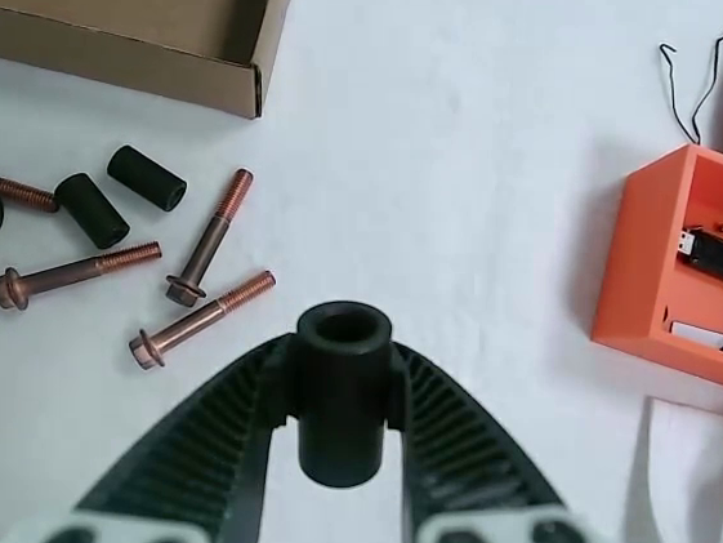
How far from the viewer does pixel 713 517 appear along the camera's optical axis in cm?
30.7

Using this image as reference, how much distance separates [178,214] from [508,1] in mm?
224

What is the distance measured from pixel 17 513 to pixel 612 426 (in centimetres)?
29.3

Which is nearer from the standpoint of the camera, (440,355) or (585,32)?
(440,355)

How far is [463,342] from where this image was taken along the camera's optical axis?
304mm

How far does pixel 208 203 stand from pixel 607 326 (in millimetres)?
216

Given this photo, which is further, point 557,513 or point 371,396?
point 371,396

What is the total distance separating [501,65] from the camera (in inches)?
13.12

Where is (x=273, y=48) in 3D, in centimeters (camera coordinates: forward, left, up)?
(30.1, 4.5, 11.5)

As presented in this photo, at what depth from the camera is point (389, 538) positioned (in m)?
0.281

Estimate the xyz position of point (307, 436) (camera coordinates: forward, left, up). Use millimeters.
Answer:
(132, 12, -37)

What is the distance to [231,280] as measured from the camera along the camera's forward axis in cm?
29.3

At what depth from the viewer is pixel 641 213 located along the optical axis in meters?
0.306

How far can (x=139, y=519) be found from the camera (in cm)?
7.9

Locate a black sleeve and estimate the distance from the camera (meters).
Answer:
[343,415], 0.125 meters

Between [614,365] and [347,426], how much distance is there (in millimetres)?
233

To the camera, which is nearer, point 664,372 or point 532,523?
point 532,523

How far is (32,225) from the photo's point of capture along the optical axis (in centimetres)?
28.3
